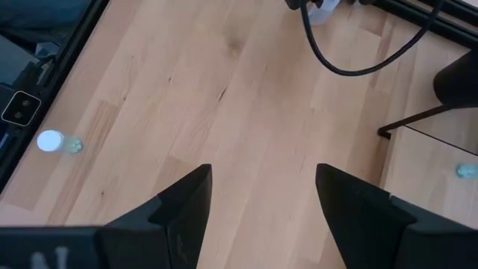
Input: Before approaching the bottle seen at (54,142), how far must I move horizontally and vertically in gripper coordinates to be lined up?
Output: left: 24.2 cm, then down: 6.1 cm
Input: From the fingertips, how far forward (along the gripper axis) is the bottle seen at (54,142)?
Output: 18.1 cm
